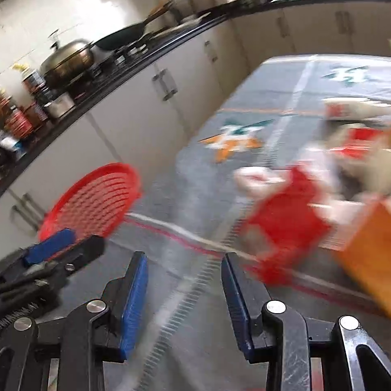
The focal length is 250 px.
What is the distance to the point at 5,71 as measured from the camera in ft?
2.934

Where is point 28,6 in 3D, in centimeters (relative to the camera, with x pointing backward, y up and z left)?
(-85.0, 106.1, 91.5)

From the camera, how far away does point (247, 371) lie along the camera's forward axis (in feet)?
0.472

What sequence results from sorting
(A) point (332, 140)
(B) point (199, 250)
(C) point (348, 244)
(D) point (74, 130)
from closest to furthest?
(C) point (348, 244) → (B) point (199, 250) → (A) point (332, 140) → (D) point (74, 130)

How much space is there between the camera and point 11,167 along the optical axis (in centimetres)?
65.8

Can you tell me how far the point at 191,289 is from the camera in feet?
0.687

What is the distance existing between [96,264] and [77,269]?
0.117 m

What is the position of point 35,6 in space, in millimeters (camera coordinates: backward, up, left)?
(-882, 1077, 886)

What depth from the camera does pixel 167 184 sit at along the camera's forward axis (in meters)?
0.326

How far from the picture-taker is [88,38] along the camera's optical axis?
1205mm

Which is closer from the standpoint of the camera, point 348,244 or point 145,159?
point 348,244

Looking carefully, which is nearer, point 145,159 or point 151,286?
point 151,286

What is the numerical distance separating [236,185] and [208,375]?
0.657 ft

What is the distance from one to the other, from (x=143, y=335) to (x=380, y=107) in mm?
378

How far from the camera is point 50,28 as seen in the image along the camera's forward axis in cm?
100.3

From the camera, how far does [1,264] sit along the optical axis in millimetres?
182

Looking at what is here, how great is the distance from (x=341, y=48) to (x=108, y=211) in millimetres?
1438

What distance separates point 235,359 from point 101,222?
40.7cm

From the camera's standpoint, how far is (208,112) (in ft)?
4.382

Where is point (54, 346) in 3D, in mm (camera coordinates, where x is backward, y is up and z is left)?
(-60, -49, 44)

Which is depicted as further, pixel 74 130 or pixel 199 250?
pixel 74 130

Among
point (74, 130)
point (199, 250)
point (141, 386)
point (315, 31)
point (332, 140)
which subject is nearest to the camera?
point (141, 386)

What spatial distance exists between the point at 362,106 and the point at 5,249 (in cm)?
100.6
